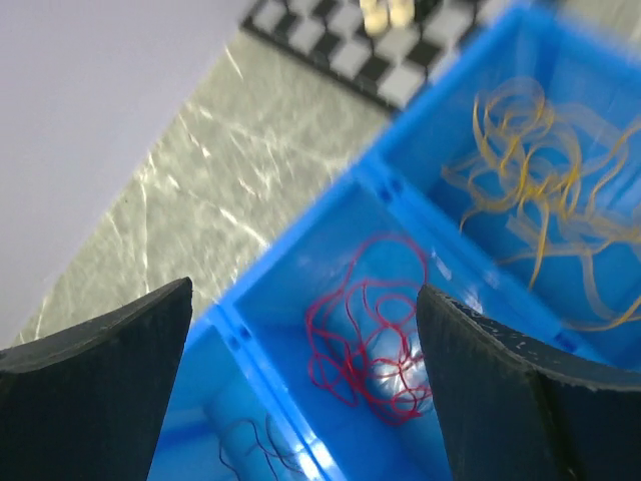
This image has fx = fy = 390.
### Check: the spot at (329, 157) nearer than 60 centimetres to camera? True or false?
True

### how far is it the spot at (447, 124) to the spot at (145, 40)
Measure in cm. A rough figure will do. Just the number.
37

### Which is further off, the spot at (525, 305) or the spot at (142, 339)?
spot at (525, 305)

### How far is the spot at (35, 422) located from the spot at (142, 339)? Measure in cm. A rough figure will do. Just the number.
4

